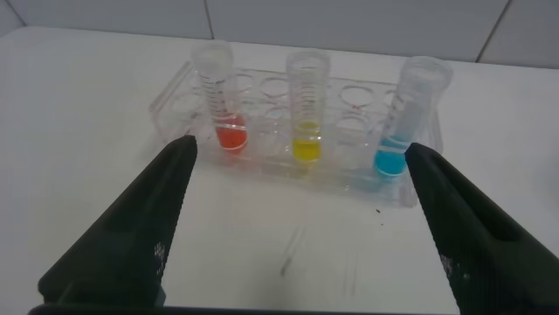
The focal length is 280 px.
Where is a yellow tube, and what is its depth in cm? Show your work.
Location: (307, 110)
Edges: (290, 108), (324, 108)
Apparent size = 324 - 290 = 34 px
Real size ~ 2.8 cm
Depth = focal length * real size / apparent size = 280 * 2.8 / 34 = 23.1 cm
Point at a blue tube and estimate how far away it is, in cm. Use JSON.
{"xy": [406, 118], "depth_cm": 19.9}
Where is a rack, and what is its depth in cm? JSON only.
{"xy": [261, 92], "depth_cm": 25.7}
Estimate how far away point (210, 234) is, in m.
0.26
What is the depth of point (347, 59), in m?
0.42
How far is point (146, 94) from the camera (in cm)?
40.6
